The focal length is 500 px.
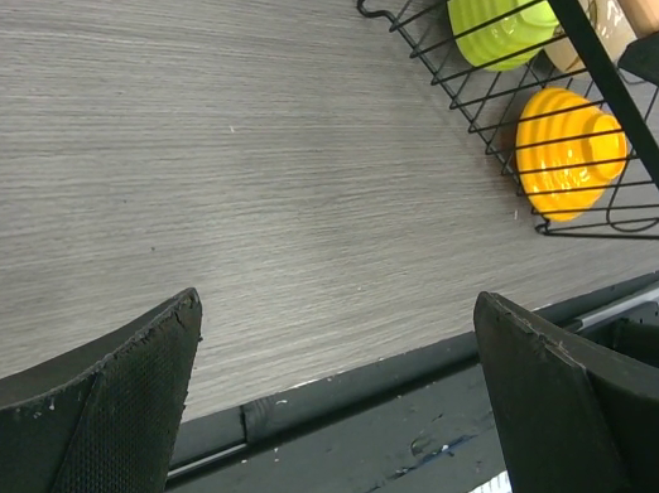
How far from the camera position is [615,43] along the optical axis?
36.5cm

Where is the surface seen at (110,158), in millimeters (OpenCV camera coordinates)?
(-121, -49, 277)

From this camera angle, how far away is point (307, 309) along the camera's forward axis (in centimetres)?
34.2

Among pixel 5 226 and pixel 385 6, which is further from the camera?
pixel 385 6

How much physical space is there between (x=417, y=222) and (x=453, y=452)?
0.641 feet

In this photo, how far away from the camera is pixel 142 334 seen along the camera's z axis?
0.351 ft

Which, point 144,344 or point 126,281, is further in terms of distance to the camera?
point 126,281

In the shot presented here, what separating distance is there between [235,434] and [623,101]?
31.0cm

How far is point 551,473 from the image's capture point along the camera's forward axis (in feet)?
0.31

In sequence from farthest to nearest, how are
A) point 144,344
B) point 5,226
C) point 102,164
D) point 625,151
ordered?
point 625,151 → point 102,164 → point 5,226 → point 144,344

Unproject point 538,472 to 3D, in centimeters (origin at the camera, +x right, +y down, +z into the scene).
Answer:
(4.4, 4.7, 10.2)

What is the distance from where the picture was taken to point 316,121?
13.62 inches

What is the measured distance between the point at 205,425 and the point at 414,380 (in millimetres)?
171

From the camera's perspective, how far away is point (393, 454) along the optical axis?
0.38 m

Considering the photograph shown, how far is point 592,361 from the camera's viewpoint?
3.43 inches

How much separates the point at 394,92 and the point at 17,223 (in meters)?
0.27

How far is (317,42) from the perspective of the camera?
34.7 centimetres

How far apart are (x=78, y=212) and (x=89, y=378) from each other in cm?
21.1

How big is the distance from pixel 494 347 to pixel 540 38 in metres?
0.32

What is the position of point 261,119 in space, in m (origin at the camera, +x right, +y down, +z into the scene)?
(-0.044, -0.083, 0.325)

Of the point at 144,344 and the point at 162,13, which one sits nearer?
the point at 144,344

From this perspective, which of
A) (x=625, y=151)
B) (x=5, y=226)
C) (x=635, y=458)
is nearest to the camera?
(x=635, y=458)

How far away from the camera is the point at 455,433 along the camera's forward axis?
414 mm
